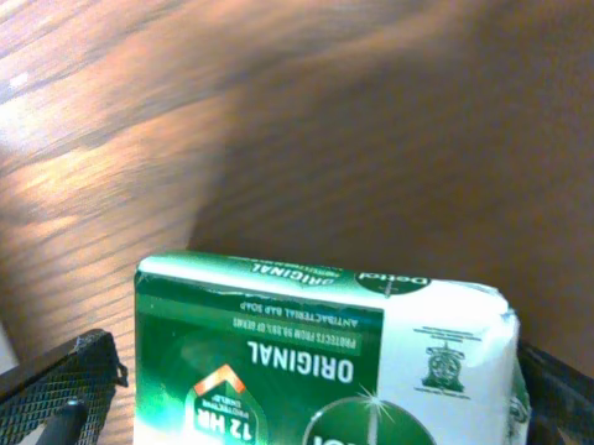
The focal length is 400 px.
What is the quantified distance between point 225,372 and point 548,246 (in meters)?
0.08

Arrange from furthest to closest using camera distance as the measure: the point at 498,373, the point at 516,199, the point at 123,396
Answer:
the point at 123,396 > the point at 516,199 > the point at 498,373

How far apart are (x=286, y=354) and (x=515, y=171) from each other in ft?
0.22

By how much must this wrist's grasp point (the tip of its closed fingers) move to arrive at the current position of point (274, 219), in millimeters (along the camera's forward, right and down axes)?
(19, -7, -35)

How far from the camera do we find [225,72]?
0.12 meters

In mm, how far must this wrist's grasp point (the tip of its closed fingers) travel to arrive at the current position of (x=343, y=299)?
27

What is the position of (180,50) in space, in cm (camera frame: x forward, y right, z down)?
(12.0, -3.5, -5.2)

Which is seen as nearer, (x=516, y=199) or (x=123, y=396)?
(x=516, y=199)

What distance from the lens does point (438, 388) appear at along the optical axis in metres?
0.07

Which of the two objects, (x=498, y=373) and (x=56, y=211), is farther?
(x=56, y=211)

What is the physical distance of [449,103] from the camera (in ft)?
0.32

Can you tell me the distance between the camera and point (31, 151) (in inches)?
5.56

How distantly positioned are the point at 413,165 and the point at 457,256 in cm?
2.5

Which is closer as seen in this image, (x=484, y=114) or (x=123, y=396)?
(x=484, y=114)

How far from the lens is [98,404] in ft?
0.29

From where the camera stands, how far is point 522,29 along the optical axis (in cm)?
9.1

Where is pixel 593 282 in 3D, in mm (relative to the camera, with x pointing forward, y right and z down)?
(90, 68, 14)

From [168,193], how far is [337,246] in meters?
0.06

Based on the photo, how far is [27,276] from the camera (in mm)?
146

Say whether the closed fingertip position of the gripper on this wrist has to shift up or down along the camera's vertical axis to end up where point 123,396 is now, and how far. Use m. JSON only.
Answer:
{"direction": "down", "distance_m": 0.024}

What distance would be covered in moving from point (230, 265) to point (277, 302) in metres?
0.02

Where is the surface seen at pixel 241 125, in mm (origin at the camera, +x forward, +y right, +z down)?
(115, -16, -28)

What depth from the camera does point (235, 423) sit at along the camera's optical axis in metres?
0.09

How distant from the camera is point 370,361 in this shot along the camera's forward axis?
3.01 inches

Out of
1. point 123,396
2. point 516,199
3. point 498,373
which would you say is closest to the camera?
point 498,373

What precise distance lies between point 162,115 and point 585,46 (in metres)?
0.11

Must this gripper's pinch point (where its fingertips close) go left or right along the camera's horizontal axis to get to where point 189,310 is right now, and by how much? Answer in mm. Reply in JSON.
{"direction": "left", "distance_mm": 24}
